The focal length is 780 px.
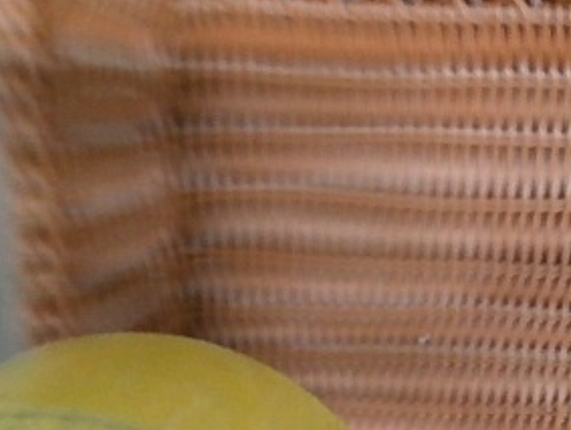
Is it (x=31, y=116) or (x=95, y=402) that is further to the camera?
(x=31, y=116)

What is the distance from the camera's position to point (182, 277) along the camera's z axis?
0.302 metres

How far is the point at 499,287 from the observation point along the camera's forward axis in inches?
11.45

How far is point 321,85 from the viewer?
0.914 ft

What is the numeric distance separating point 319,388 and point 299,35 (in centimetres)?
13.4

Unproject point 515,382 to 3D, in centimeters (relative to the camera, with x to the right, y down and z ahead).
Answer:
(9.1, 6.7, 29.8)

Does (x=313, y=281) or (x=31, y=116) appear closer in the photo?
(x=31, y=116)

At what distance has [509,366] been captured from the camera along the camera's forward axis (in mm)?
297

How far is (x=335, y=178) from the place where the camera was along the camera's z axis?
11.27 inches

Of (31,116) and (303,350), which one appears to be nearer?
(31,116)

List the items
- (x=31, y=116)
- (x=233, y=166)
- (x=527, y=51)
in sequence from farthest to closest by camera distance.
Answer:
(x=233, y=166) → (x=527, y=51) → (x=31, y=116)

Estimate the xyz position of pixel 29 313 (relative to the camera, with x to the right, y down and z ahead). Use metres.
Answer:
(-0.078, 0.031, 0.251)

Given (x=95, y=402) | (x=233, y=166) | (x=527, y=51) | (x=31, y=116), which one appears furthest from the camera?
(x=233, y=166)

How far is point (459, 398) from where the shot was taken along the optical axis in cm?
30.3

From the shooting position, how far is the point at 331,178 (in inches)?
11.28

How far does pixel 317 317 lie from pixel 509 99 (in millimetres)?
108

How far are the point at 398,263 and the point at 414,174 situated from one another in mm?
34

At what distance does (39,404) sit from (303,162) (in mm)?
185

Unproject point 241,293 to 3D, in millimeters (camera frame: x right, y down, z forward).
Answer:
(-16, 30, 301)

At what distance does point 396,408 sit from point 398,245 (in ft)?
0.225

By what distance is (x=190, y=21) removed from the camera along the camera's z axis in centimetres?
27.8

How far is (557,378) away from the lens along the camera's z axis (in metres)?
0.295

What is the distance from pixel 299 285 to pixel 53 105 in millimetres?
107
